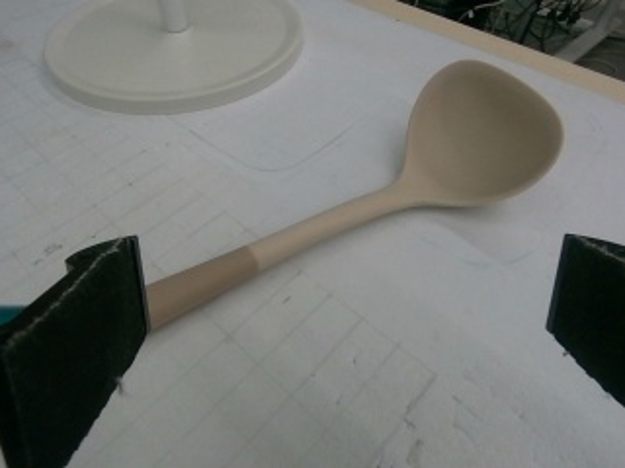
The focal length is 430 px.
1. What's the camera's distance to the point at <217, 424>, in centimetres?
16.4 cm
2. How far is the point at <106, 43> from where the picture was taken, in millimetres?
332 mm
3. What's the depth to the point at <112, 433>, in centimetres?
16.1 cm
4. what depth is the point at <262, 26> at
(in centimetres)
35.0 cm
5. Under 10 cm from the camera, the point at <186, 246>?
No
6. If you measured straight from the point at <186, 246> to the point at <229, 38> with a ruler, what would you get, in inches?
8.0 in
